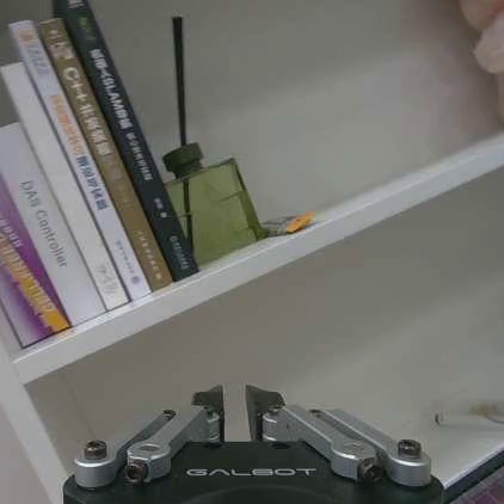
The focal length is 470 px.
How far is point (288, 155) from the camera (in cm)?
63.1
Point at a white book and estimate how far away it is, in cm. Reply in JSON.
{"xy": [25, 36], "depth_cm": 36.8}
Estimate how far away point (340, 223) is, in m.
0.388
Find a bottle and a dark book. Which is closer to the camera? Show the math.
Bottle: pixel (211, 202), depth ≈ 47.5 cm
Dark book: pixel (110, 83), depth ≈ 38.6 cm
Comparison: 38.6 < 47.5
Closer: dark book
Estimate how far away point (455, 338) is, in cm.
71.5
